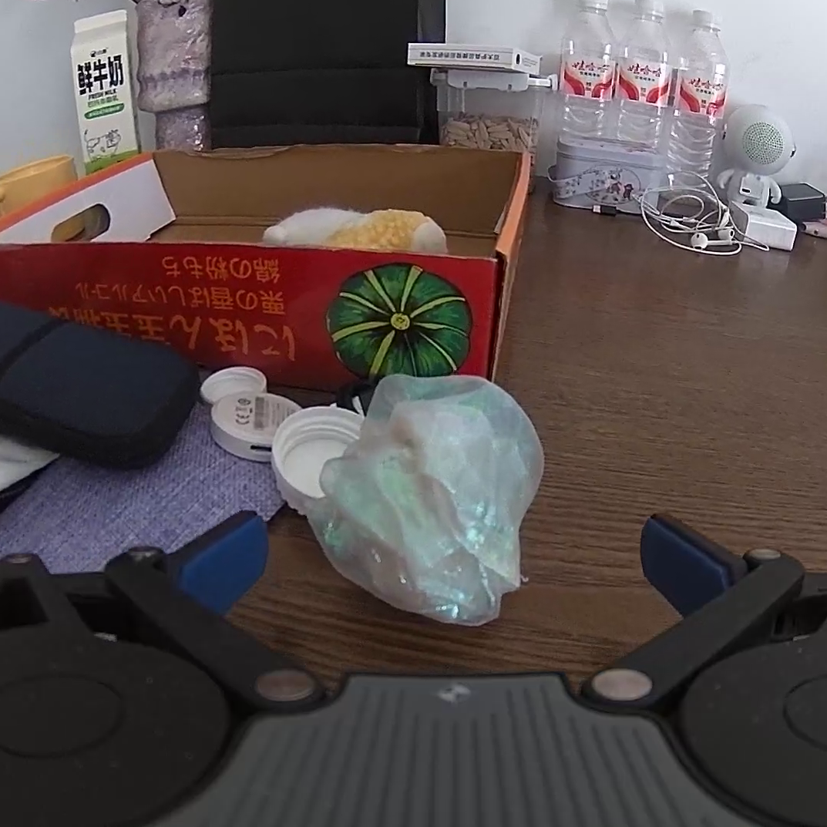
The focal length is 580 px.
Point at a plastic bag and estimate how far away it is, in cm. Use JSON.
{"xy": [418, 516], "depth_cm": 12.9}
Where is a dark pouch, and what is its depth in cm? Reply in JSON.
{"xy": [75, 390], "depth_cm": 16.9}
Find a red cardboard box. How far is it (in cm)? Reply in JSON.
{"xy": [178, 268], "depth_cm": 22.2}
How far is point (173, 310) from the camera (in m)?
0.236
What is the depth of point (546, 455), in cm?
22.4
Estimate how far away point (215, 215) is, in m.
0.448
